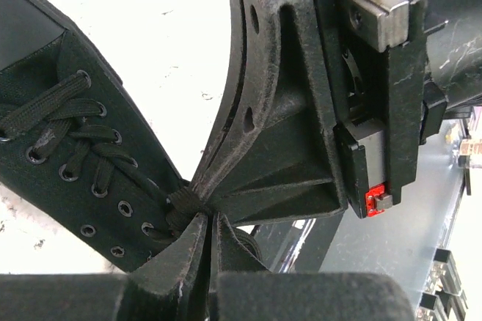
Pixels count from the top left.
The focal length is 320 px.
Would the gripper still be short of the all-black low-cut shoe at pixel [21, 99] after advancing 2 cm in the direction it points? Answer in JSON. -> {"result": true}
Is the closest approach of the TCP's axis to the all-black low-cut shoe at pixel [21, 99] within 4.7 cm? Answer in JSON. -> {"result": false}
